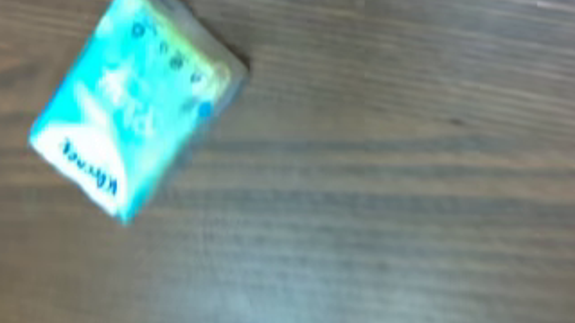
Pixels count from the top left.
How wide should I open the fingers to get around the teal Kleenex tissue pack? No need to be exact.
Approx. 5 cm

From end to end, how long is the teal Kleenex tissue pack? No need to be exact.
Approx. 8 cm

What is the depth value of the teal Kleenex tissue pack? No need to be exact.
Approx. 21 cm

